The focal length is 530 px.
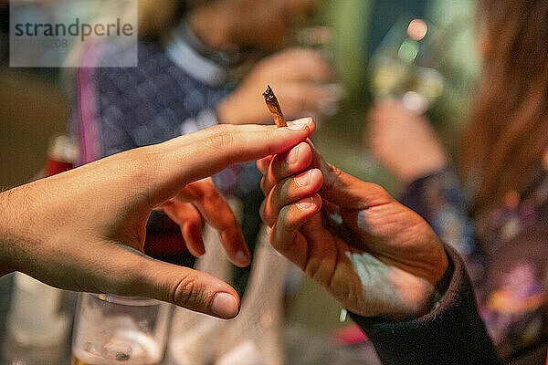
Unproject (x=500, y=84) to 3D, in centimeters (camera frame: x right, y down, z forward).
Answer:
(33, -14, 78)

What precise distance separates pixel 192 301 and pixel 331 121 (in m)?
0.74

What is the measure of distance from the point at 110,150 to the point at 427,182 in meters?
0.48

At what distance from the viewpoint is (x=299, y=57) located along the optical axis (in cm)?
80

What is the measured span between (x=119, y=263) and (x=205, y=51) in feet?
1.84

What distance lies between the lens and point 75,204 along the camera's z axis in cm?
31

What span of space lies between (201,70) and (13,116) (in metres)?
0.35

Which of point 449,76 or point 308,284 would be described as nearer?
point 308,284

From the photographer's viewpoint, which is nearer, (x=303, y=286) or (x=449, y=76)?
(x=303, y=286)

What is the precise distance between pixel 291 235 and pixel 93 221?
14 centimetres

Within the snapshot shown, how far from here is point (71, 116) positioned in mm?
635

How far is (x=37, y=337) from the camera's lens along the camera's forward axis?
53 centimetres

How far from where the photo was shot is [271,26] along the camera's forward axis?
2.80ft

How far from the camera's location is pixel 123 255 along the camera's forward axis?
1.03ft

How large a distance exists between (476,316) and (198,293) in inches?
9.6

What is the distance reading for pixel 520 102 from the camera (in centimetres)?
75

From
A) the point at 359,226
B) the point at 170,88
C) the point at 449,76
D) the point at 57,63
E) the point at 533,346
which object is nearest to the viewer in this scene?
the point at 359,226

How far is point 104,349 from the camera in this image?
0.42 metres

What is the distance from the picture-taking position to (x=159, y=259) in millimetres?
339

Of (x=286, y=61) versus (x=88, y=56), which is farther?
(x=286, y=61)

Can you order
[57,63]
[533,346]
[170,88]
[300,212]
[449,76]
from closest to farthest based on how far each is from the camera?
[300,212], [57,63], [533,346], [170,88], [449,76]

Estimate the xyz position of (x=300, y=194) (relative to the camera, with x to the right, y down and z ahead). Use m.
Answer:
(0.02, 0.01, 0.35)

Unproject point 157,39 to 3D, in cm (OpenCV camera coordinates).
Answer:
(-16, -19, 71)
